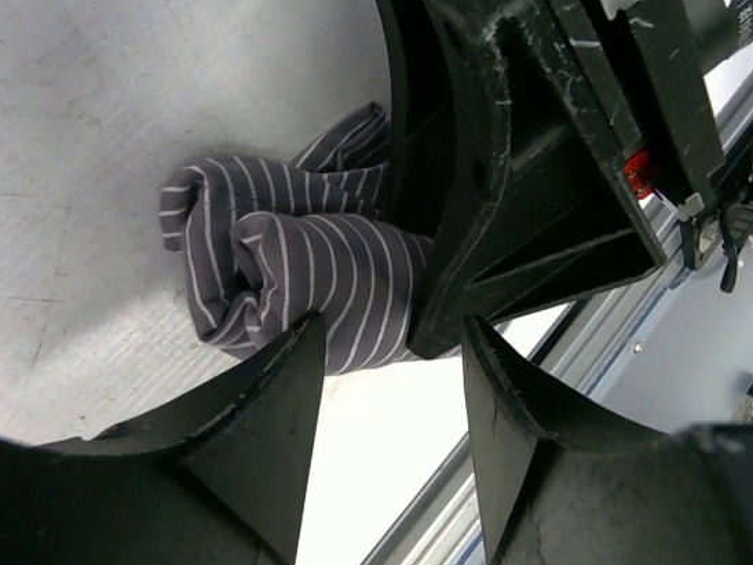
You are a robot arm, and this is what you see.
Q1. Report fingertip-to-striped cloth located at (x=280, y=241) range. Give it in mm.
A1. 38

